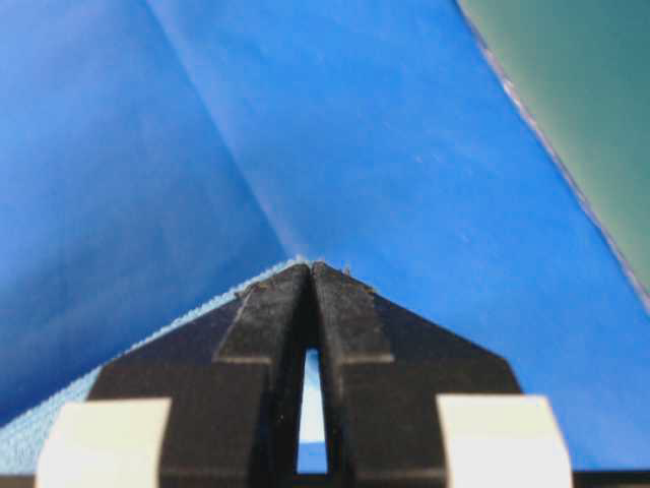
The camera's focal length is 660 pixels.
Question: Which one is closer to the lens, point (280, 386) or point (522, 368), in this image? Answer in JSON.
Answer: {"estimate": "point (280, 386)"}

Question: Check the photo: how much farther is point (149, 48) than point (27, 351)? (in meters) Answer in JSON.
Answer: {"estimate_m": 0.045}

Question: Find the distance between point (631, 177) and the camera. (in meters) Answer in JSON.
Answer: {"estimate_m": 0.339}

